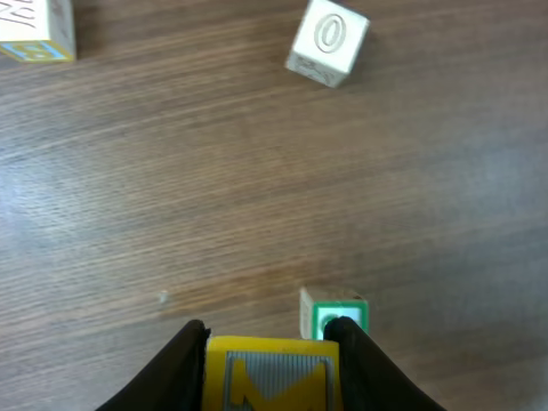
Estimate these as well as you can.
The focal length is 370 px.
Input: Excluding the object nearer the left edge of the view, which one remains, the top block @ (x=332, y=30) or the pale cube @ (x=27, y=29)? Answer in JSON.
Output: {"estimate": "the top block"}
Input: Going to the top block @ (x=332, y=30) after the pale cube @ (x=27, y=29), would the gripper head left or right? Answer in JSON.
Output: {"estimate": "right"}
